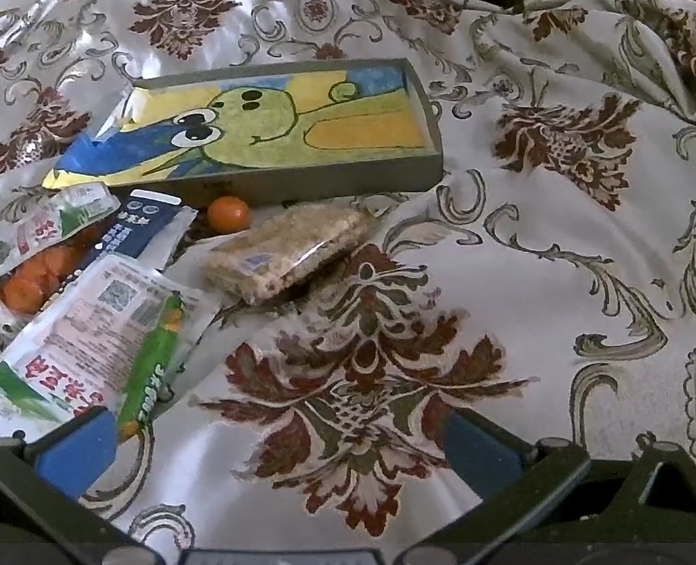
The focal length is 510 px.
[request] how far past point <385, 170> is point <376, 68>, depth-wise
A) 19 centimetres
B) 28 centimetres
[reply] A
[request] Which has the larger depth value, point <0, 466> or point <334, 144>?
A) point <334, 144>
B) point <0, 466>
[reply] A
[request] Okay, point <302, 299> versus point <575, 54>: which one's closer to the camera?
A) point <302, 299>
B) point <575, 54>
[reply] A
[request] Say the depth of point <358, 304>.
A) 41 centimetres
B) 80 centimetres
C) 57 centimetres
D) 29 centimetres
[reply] D
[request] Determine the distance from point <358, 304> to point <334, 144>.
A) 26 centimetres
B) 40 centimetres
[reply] A
